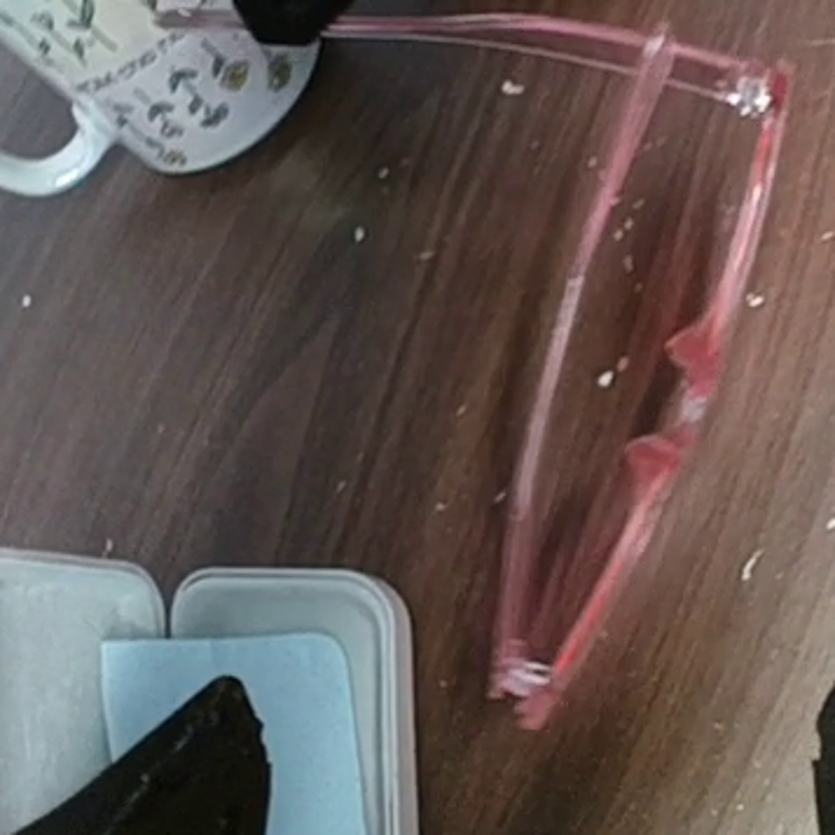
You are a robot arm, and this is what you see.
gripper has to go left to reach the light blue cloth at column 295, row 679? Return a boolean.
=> True
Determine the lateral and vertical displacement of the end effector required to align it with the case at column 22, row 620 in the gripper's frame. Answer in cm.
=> Left 12.3 centimetres and down 4.1 centimetres
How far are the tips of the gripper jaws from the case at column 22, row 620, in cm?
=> 13.7 centimetres
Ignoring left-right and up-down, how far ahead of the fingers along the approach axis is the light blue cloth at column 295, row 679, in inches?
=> 2.8 inches
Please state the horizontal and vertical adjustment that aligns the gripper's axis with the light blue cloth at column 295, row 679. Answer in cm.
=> Left 6.5 centimetres and down 7.8 centimetres
